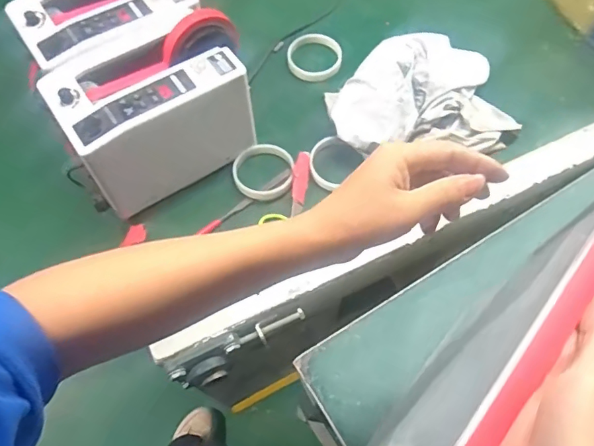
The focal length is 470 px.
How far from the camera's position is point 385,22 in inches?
31.05

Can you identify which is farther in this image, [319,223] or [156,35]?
[156,35]

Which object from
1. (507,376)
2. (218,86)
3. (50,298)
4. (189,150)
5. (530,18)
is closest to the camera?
(507,376)

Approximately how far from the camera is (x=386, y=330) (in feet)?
1.91

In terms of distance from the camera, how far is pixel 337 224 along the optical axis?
27.4 cm

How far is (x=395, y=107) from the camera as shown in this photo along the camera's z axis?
634 millimetres

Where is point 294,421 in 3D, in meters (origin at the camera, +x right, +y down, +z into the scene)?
(-0.005, 0.506, 1.178)

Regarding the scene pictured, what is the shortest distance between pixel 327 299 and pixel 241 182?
0.20 meters

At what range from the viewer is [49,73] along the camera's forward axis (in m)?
0.57

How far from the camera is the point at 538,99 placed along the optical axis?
0.73 meters

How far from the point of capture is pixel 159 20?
60.9 cm

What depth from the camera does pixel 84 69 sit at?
0.57 meters

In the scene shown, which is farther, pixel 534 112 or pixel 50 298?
pixel 534 112

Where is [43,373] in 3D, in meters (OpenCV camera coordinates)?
(-0.144, 0.086, 0.269)

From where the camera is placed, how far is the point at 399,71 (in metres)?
0.65

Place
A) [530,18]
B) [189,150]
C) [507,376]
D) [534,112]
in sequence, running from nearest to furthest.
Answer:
[507,376] → [189,150] → [534,112] → [530,18]

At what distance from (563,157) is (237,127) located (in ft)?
1.51

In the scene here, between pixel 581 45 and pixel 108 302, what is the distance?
834mm

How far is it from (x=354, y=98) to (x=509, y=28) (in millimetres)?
342

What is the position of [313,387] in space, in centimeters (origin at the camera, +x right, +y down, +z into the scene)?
(1.9, 19.1, 54.0)

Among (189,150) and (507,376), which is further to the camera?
(189,150)

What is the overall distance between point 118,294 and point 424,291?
42.2 centimetres

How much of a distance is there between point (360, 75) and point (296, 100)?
10.2 cm
